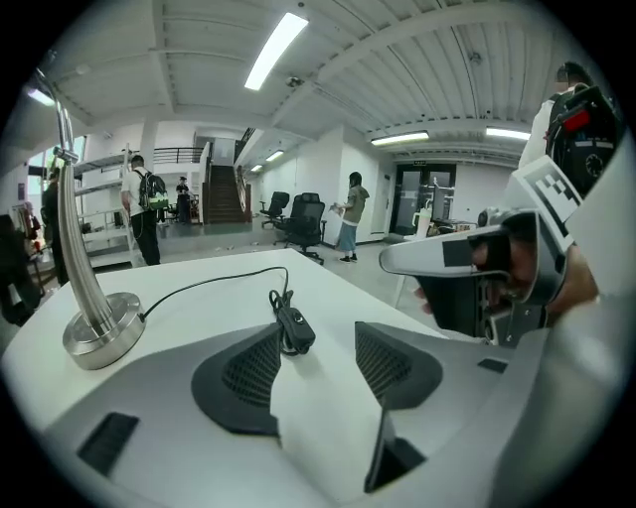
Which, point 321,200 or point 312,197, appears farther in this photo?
point 321,200

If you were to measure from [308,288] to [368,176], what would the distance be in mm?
3663

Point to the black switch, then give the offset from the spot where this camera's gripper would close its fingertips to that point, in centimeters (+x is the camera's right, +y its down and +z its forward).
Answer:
(294, 329), offset (-3.3, 3.0, 3.8)

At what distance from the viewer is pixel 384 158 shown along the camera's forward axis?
3.42 metres

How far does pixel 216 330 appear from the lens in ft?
0.55

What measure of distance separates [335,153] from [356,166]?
1.748ft

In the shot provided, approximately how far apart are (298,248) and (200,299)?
2.67 metres

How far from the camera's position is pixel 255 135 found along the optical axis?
3.05 metres

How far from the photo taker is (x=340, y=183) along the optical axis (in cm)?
281.8

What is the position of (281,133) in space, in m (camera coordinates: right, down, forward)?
(-0.807, -2.599, 2.737)

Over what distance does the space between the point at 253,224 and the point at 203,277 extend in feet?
13.13

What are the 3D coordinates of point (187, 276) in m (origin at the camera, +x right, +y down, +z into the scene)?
(-0.308, 0.058, 0.284)

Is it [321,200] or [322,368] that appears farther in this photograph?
[321,200]

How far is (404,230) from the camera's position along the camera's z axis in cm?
418.1

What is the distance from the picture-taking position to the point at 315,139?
303.6 centimetres

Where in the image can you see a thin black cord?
(198,284)

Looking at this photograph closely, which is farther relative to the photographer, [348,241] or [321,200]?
[321,200]

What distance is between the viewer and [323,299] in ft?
0.89

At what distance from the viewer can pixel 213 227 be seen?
3.27 m
